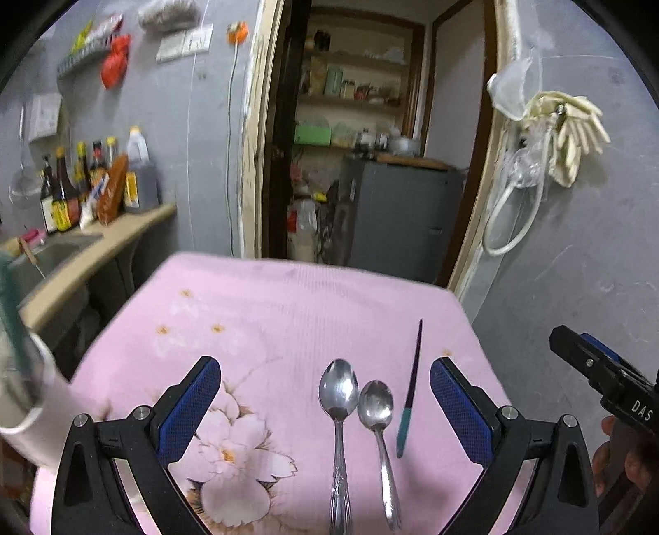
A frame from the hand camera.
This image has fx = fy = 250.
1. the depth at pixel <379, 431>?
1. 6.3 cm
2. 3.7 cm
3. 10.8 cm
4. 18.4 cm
4
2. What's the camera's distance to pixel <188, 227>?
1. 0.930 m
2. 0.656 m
2
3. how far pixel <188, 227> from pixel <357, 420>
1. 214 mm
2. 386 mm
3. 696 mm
3
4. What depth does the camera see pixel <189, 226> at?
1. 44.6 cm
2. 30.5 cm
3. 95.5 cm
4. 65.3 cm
4
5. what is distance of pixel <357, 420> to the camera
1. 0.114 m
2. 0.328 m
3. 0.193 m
3
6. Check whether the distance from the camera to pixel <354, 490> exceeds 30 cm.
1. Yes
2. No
2
